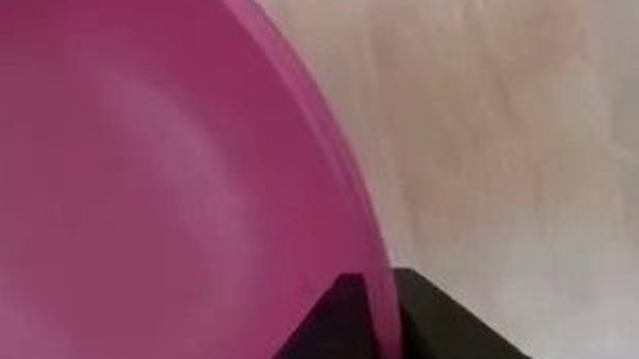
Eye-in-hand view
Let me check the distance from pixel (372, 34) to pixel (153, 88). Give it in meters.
roughly 0.056 meters
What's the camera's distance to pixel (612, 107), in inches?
roughly 5.7 inches
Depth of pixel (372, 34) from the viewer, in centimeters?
roughly 15.2 centimeters
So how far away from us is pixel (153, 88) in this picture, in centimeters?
roughly 11.8 centimeters
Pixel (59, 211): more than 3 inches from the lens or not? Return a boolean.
true
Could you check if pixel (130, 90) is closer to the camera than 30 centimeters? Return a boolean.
true
